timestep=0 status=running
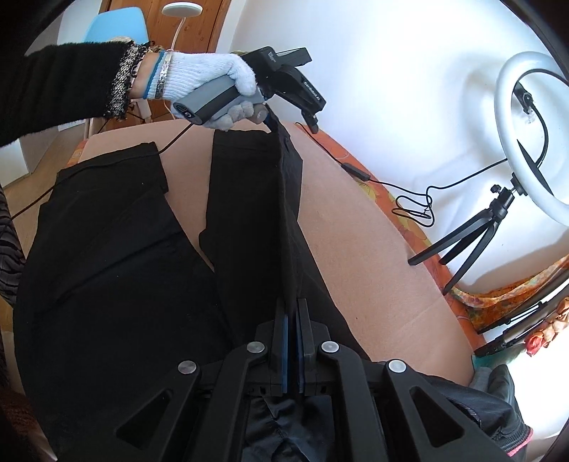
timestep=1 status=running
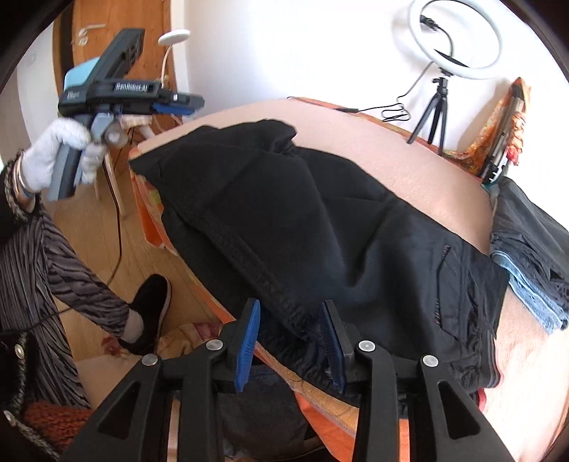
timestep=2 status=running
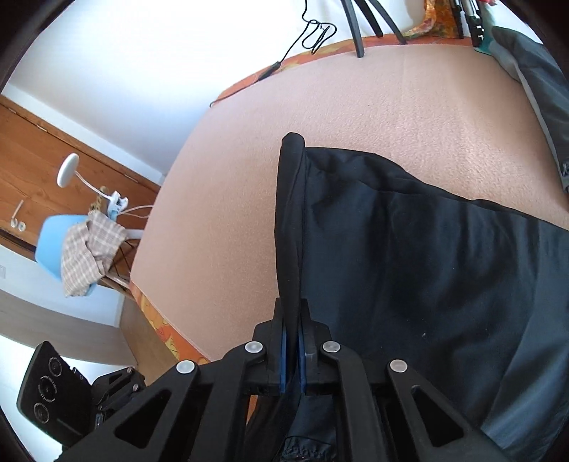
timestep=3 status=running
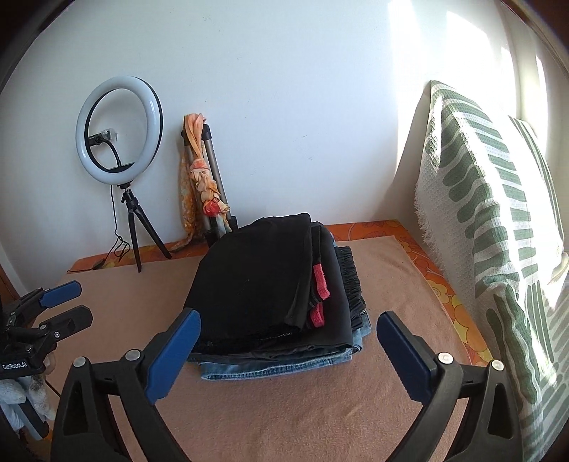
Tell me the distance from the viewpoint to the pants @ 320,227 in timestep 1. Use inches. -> 7.6 in
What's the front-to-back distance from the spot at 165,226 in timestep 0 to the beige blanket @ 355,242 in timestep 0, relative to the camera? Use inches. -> 3.6 in
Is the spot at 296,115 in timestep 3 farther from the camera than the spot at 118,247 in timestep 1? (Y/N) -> N
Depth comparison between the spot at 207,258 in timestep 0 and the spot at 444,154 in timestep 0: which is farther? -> The spot at 444,154 in timestep 0
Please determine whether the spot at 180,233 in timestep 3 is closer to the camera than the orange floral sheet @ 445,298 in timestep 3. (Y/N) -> N
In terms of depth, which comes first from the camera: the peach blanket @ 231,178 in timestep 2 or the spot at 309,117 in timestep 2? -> The spot at 309,117 in timestep 2
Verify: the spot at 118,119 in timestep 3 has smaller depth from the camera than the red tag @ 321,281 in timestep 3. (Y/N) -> N
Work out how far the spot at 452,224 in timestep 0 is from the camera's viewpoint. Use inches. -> 12.9 in
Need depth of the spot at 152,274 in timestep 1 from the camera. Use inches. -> 24.3 in
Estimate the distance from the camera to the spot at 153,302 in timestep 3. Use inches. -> 15.4 in
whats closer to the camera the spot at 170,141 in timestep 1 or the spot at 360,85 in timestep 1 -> The spot at 170,141 in timestep 1
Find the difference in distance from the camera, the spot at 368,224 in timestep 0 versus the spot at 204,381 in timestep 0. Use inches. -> 10.6 in
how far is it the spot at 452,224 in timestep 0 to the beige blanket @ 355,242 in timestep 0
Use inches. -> 9.0 in
